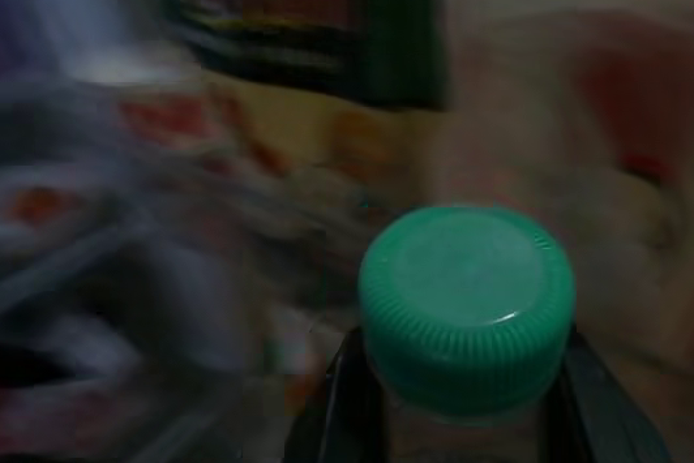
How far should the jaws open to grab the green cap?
Best guess: 2.9 centimeters.

